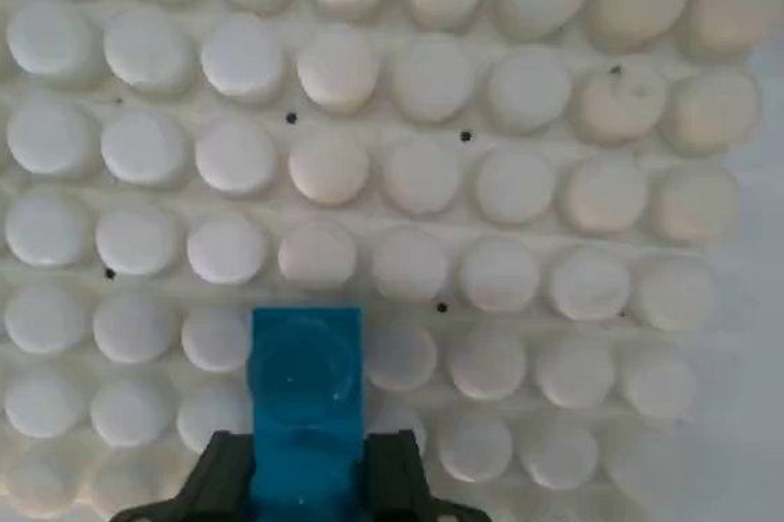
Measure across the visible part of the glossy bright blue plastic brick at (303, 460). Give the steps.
True size ≈ 2.6 cm
Edges: (254, 461), (361, 459)
Apparent size = sqrt((361 - 254)^2 + (461 - 459)^2) = 107 px
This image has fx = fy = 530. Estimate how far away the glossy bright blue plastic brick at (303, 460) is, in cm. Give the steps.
Distance from the camera = focal length * true size / apparent size = 530 * 2.6 / 107 = 12.9 cm
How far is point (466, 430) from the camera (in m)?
0.20
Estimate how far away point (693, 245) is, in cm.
18.3
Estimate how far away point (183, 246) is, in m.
0.18
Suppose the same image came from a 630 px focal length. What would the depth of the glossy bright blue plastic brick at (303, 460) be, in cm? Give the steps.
Distance from the camera = focal length * true size / apparent size = 630 * 2.6 / 107 = 15.3 cm
